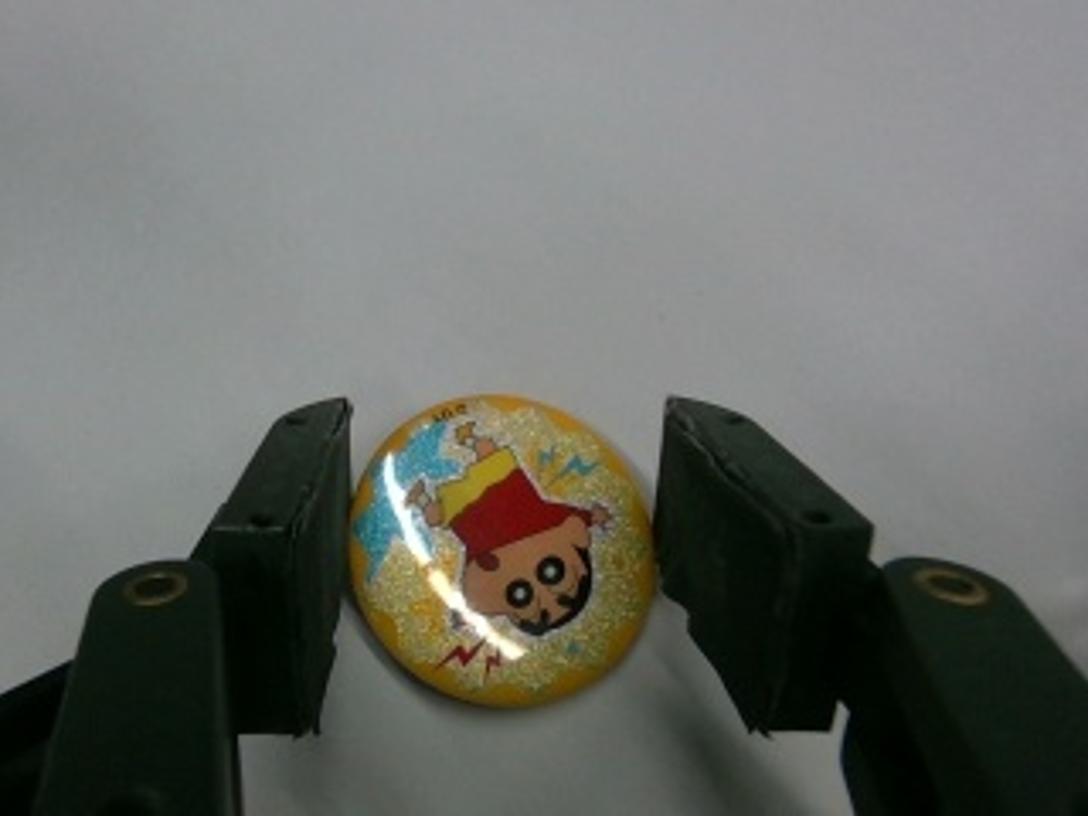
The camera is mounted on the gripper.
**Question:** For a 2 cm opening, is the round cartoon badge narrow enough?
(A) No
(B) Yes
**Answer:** (A) No

